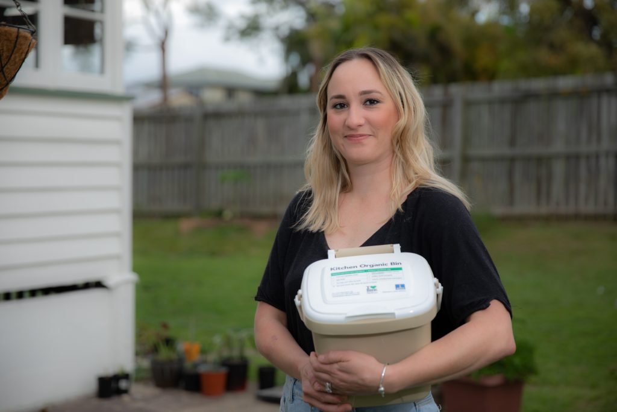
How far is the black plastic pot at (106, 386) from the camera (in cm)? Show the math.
Edges: (105, 375), (105, 398)
Physical size: about 14.3 cm
Size in the image = 398 - 375 = 23 px
Focal length: about 710 px
Depth = focal length * physical size / size in the image = 710 * 14.3 / 23 = 441.4 cm
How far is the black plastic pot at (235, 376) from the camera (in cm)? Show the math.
Edges: (233, 357), (233, 391)
Physical size: about 22.4 cm
Size in the image = 391 - 357 = 34 px
Depth = focal length * physical size / size in the image = 710 * 22.4 / 34 = 467.8 cm
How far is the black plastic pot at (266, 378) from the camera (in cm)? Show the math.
Edges: (266, 364), (266, 389)
Physical size: about 16.0 cm
Size in the image = 389 - 364 = 25 px
Depth = focal length * physical size / size in the image = 710 * 16.0 / 25 = 454.4 cm
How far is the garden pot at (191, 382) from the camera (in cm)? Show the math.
Edges: (191, 370), (191, 391)
Physical size: about 14.5 cm
Size in the image = 391 - 370 = 21 px
Depth = focal length * physical size / size in the image = 710 * 14.5 / 21 = 490.2 cm
